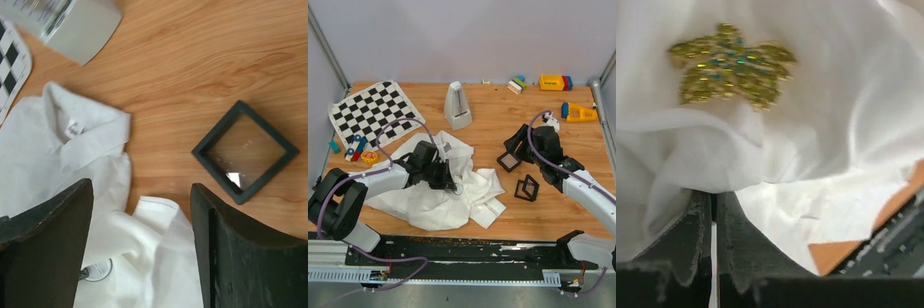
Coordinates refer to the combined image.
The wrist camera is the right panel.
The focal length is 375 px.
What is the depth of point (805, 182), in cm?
21.4
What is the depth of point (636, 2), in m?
0.130
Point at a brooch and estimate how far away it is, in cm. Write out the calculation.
Location: (732, 67)
Edge pixels: (671, 61), (789, 72)
Size in pixels = √((789 - 671)² + (72 - 61)²) = 119 px
True size ≈ 5.1 cm
Depth = focal length × true size / size in pixels = 375 × 5.1 / 119 = 16.1 cm
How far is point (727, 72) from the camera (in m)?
0.153
